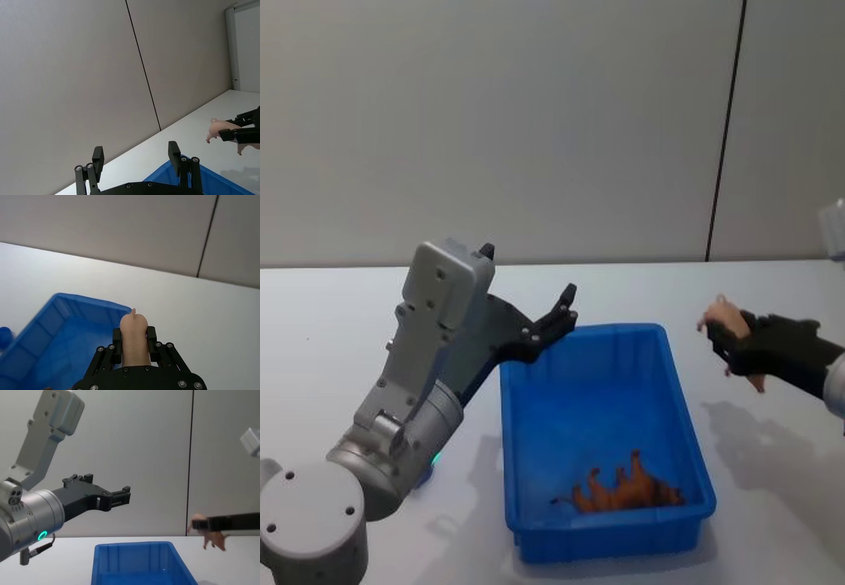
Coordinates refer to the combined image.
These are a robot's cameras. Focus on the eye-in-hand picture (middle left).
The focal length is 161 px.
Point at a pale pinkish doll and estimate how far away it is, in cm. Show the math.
Position in the image: (133, 335)
Endpoints: (122, 338), (146, 336)
Apparent span = √((146 − 122)² + (338 − 336)²) = 24 px
True span ≈ 2.4 cm
Distance = focal length × true span ÷ apparent span = 161 × 2.4 ÷ 24 = 16.1 cm
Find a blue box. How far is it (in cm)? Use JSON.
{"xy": [45, 329], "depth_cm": 31.8}
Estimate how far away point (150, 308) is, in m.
0.38
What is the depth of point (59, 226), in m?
0.53
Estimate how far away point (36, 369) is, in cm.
29.4
